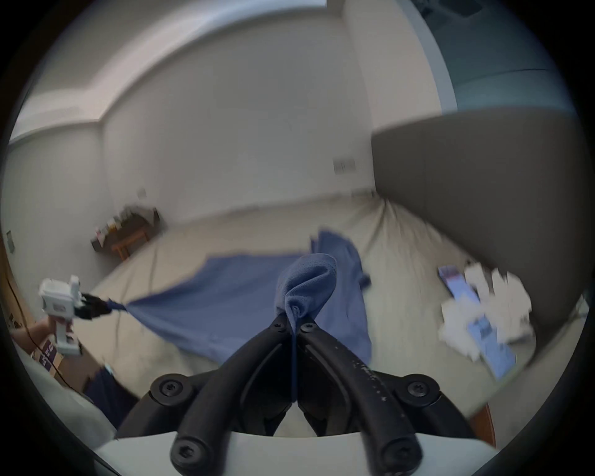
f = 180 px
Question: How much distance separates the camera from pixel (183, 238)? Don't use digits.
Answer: One thousand one hundred forty millimetres.

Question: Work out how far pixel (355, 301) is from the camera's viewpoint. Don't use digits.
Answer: Three hundred ninety-six millimetres.

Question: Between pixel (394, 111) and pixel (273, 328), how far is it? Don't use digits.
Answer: One thousand two hundred twenty-eight millimetres.

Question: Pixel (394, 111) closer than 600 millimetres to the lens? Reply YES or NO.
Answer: NO.

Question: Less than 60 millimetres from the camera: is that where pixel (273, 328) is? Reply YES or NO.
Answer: NO.

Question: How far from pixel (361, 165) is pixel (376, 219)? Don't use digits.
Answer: Seven hundred forty-four millimetres.

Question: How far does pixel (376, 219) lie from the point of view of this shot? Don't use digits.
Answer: Eight hundred twenty millimetres.

